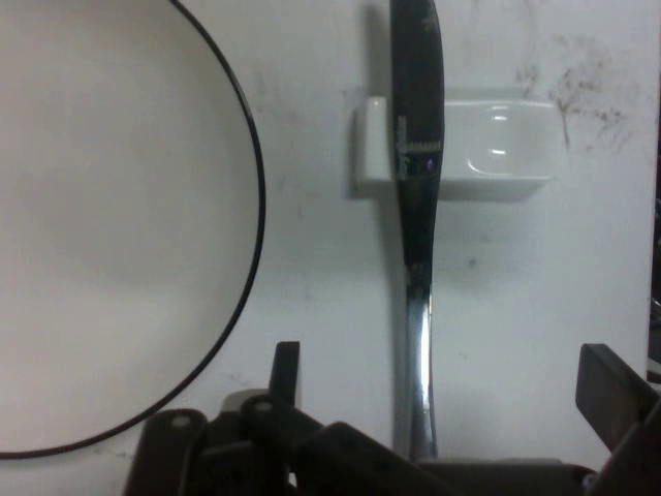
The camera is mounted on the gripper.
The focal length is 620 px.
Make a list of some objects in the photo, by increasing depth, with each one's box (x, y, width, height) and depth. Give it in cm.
silver butter knife: [390, 0, 54, 461]; 22.1 cm
white plate: [355, 92, 213, 110]; 22.9 cm
white plate: [0, 0, 264, 458]; 23.8 cm

